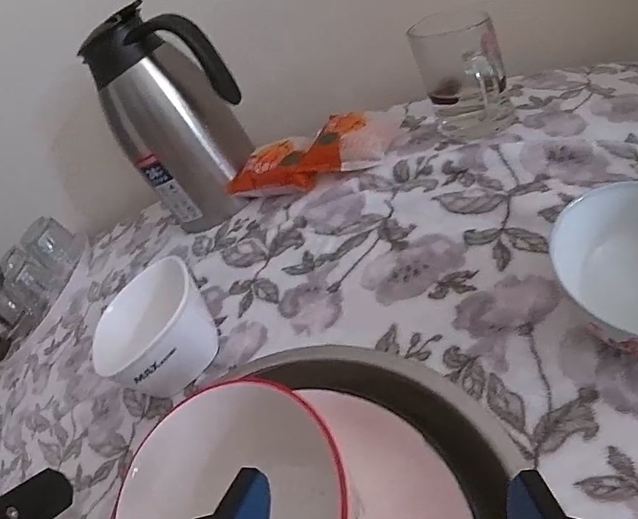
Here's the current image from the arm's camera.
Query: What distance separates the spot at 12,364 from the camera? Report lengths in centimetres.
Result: 60.4 cm
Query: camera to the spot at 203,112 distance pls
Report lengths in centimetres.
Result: 46.4 cm
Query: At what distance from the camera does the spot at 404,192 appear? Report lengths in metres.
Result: 0.387 m
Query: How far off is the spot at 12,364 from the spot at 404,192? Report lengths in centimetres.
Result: 65.9 cm
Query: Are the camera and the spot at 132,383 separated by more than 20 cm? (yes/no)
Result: yes
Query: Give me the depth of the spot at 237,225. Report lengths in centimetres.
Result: 49.3 cm
